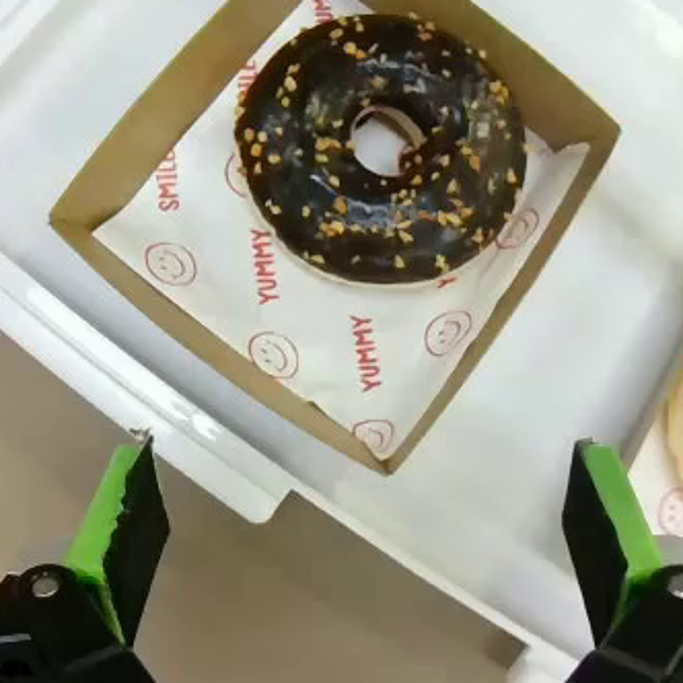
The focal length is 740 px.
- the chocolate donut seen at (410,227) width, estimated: 8.6 centimetres
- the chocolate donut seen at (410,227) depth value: 21.6 centimetres
